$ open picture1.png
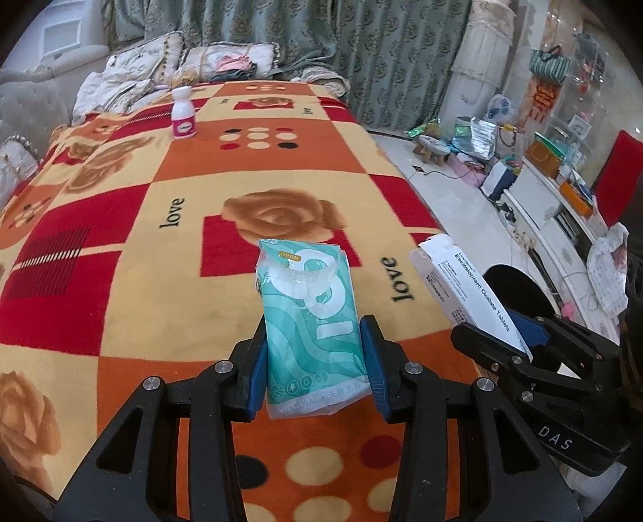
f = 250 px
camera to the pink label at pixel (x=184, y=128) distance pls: 37.4 centimetres
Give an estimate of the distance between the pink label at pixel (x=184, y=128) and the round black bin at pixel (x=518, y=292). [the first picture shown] 67.5 centimetres
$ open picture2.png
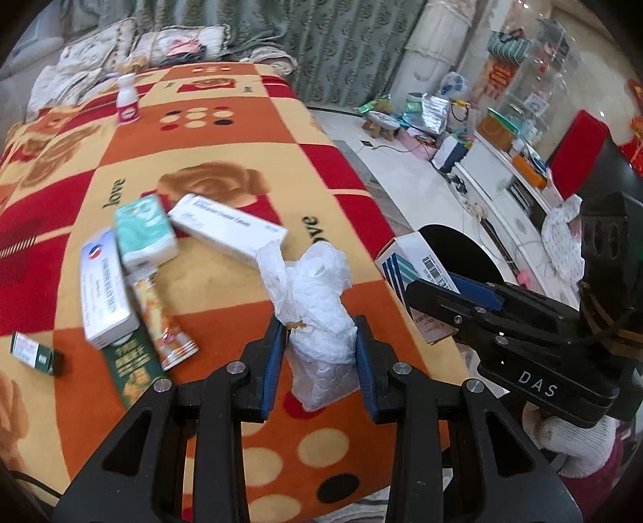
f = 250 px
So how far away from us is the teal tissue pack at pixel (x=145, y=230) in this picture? 18.0 centimetres
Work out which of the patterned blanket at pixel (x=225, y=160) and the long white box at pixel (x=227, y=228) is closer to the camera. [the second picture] The long white box
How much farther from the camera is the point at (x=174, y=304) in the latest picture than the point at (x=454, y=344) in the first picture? 5.5 centimetres
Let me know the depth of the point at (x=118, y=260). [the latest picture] 15.8 centimetres
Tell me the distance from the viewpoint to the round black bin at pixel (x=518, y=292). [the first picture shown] 31.8 centimetres
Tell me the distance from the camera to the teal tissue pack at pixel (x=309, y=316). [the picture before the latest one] 9.7 centimetres
